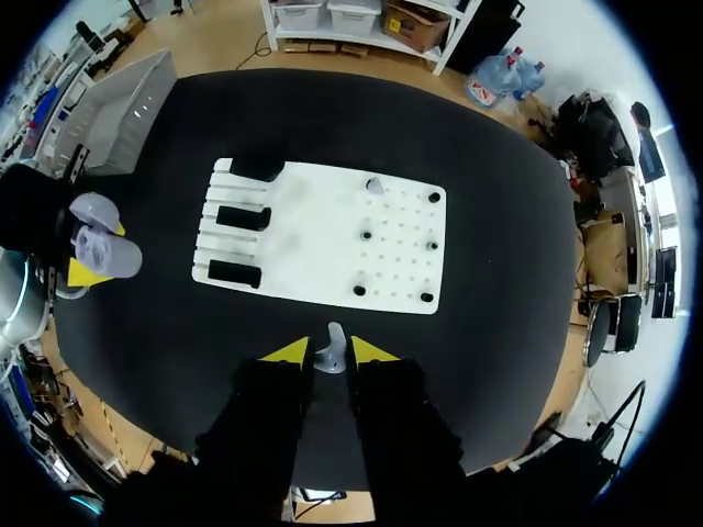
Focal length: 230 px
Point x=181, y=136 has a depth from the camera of 10.2 in.
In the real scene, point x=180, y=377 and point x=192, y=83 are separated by 18.9 in, point to point.
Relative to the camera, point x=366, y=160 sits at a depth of 10.7 in.
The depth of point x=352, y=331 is 10.0 in.
